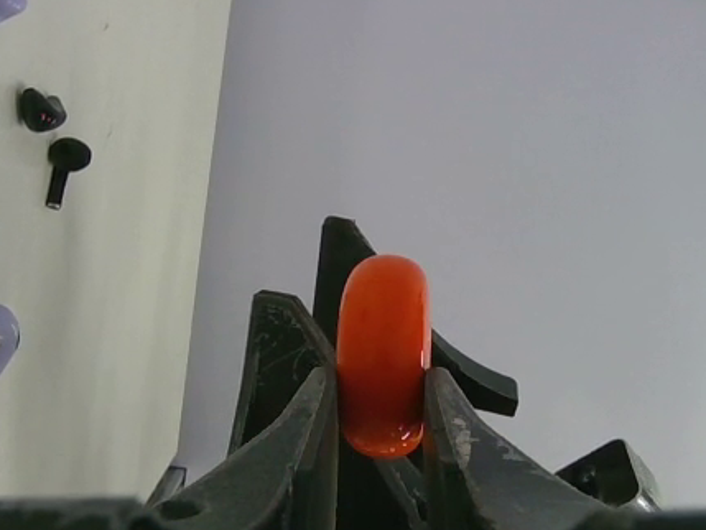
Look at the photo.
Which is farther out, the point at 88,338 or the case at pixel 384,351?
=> the point at 88,338
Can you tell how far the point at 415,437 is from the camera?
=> 0.136m
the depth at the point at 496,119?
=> 0.817m
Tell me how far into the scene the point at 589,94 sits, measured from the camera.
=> 0.824m
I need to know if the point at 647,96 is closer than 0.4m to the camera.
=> no
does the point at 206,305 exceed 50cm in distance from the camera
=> yes
